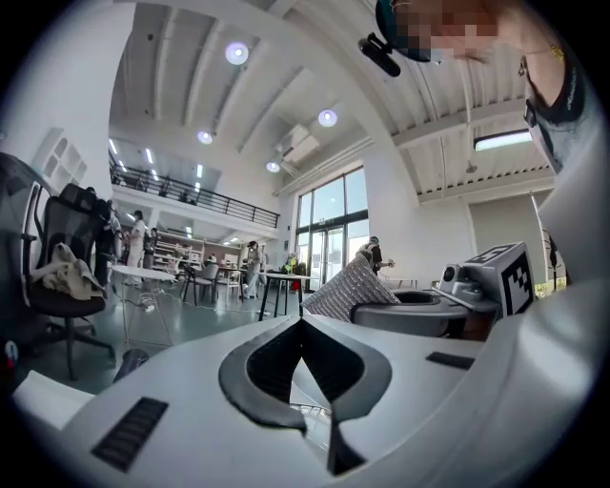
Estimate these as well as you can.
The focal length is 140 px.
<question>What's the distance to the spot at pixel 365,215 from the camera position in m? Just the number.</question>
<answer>3.82</answer>
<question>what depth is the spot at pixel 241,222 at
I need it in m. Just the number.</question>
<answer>5.42</answer>
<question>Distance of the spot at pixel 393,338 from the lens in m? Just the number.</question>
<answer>0.06</answer>
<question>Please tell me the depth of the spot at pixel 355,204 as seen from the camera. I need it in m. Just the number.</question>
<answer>4.15</answer>
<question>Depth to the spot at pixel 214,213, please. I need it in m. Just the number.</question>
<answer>4.80</answer>
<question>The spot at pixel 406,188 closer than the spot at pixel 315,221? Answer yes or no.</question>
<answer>Yes</answer>
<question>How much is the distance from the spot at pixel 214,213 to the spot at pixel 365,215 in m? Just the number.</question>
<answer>5.10</answer>
